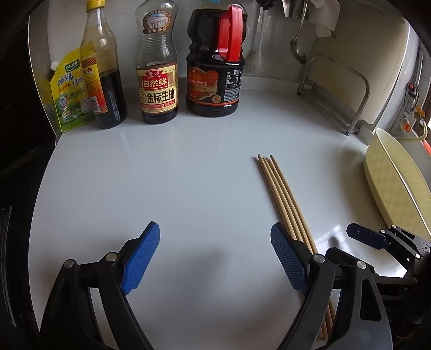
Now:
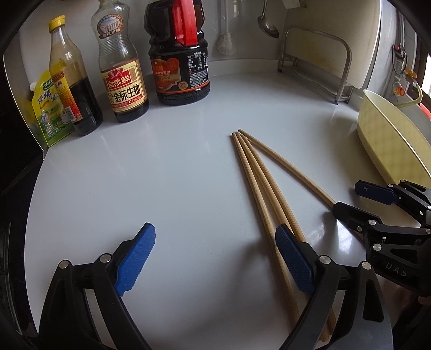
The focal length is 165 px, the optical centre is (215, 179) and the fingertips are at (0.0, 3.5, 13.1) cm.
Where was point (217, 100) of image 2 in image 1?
[245, 117]
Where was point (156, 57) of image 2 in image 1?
[195, 66]
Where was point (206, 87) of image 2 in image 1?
[236, 103]
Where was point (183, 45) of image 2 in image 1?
[225, 59]
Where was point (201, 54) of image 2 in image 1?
[239, 72]
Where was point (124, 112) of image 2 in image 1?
[153, 114]
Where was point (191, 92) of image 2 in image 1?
[222, 106]
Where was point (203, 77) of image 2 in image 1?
[236, 94]
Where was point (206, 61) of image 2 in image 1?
[241, 79]
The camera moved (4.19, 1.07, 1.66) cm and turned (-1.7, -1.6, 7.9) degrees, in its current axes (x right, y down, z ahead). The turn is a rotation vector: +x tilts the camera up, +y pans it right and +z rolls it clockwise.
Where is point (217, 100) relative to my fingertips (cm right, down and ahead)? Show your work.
Same point in image 1: (245, 117)
Lens distortion: small
With the camera's turn undone = (245, 117) rotated by (1.7, 1.6, -7.9) degrees = (241, 107)
Parallax in x = 241 − 217 = 24 px
Pixels from centre = 241 − 215 = 26 px
Depth = (focal length × move right − pixels from centre × move ahead) / parallax = (165 × 4.19 − 26 × 1.66) / 24 = (691.35 − 43.16) / 24 = 648.19 / 24 = 27.0 cm
Right of the camera ≈ 0.4 cm
Down from the camera ≈ -14.2 cm
Offset = (right, down, depth) − fingertips = (0.4, -14.2, 27.0) − (0.0, 3.5, 13.1) = (0.4, -17.7, 13.9) cm
Between the fingers? no
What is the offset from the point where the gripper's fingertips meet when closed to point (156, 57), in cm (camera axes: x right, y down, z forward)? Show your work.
Same point in image 1: (195, 66)
Lens distortion: too large to triangulate
Estimated depth ≈ 19.2 cm
Right of the camera ≈ -9.2 cm
Down from the camera ≈ -18.9 cm
Offset = (right, down, depth) − fingertips = (-9.2, -18.9, 19.2) − (0.0, 3.5, 13.1) = (-9.2, -22.4, 6.1) cm
Between the fingers? no
